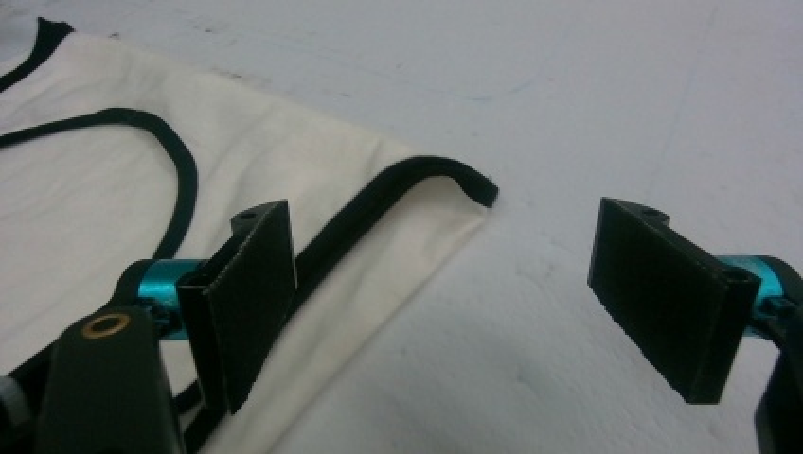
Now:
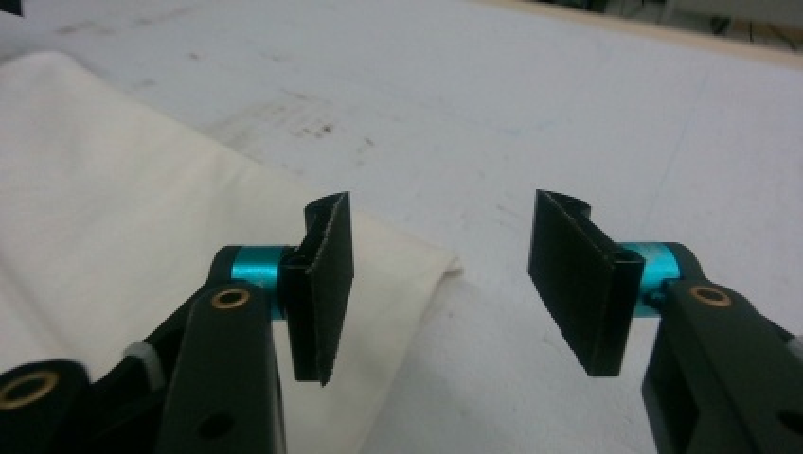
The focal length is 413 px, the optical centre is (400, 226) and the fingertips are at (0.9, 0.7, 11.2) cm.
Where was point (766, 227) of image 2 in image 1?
[793, 203]
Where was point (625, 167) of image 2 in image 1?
[621, 133]
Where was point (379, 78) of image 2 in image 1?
[327, 44]
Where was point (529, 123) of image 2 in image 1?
[504, 86]
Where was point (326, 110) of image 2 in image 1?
[264, 91]
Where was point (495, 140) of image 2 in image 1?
[463, 111]
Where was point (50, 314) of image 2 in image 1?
out of view
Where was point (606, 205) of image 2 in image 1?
[598, 183]
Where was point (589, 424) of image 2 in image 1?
out of view
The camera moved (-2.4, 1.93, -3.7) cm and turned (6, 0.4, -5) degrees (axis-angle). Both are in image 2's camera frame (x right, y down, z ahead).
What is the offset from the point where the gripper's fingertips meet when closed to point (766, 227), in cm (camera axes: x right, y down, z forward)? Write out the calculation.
In image 1: (793, 203)
Lens distortion: small
Corrected for the turn = (793, 203) rotated by (-6, -0.4, 5) degrees = (788, 280)
Disparity in y = 280 − 227 = 53 px
Pixels from centre = 280 − 226 = 54 px
Depth = (focal length × move down − pixels from centre × move ahead) / disparity = (413 × 1.93 − 54 × (-3.7)) / 53 = (797.09 − (-199.8)) / 53 = 996.89 / 53 = 18.8 cm
Right of the camera = (x − centre x) × depth / focal length = (766 − 400) × 18.8 / 413 = 16.7 cm
Down from the camera = (y − centre y) × depth / focal length = (227 − 226) × 18.8 / 413 = 0.0 cm
From the fingertips = (right, down, depth) − fingertips = (16.7, 0.0, 18.8) − (0.9, 0.7, 11.2) = (15.8, -0.7, 7.6) cm
Between the fingers? no
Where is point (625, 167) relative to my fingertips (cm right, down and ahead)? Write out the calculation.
In image 1: (621, 133)
Lens distortion: small
Corrected for the turn = (621, 133) rotated by (-6, -0.4, 5) degrees = (619, 197)
Disparity in y = 197 − 167 = 30 px
Pixels from centre = 197 − 226 = -29 px
Depth = (focal length × move down − pixels from centre × move ahead) / disparity = (413 × 1.93 − (-29) × (-3.7)) / 30 = (797.09 − 107.3) / 30 = 689.79 / 30 = 23.0 cm
Right of the camera = (x − centre x) × depth / focal length = (625 − 400) × 23.0 / 413 = 12.5 cm
Down from the camera = (y − centre y) × depth / focal length = (167 − 226) × 23.0 / 413 = -3.3 cm
From the fingertips = (right, down, depth) − fingertips = (12.5, -3.3, 23.0) − (0.9, 0.7, 11.2) = (11.6, -4.0, 11.8) cm
Between the fingers? no
